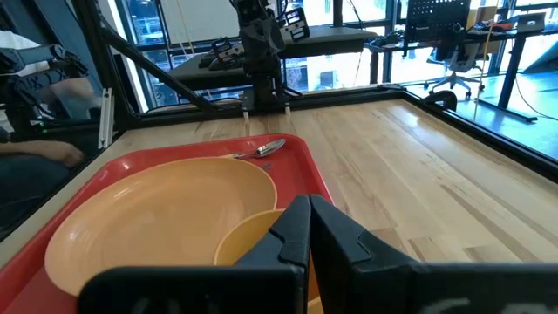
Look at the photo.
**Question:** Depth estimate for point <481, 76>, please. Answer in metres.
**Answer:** 3.356

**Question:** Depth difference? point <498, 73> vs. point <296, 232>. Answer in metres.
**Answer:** 3.499

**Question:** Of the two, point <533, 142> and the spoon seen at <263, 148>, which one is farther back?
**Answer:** point <533, 142>

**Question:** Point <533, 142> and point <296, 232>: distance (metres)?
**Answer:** 3.204

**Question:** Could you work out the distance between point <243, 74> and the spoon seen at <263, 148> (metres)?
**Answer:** 0.547

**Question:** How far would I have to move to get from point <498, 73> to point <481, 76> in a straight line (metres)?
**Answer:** 0.433

